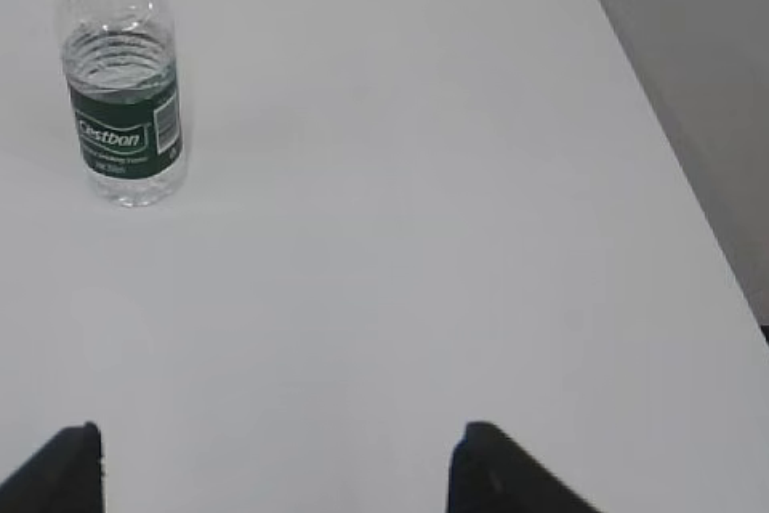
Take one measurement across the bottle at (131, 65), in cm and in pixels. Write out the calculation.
Physical span ~ 5.5 cm
Edge pixels: (65, 72), (175, 61)
Span in the image = sqrt((175 - 65)**2 + (72 - 61)**2) = 111 px
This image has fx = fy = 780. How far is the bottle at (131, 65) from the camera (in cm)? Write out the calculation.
Distance from the camera = focal length * physical span / span in the image = 780 * 5.5 / 111 = 38.6 cm
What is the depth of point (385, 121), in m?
0.517
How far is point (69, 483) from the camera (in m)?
0.099
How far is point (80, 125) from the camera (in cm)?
41.9
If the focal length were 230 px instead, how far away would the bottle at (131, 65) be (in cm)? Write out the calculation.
Distance from the camera = focal length * physical span / span in the image = 230 * 5.5 / 111 = 11.4 cm
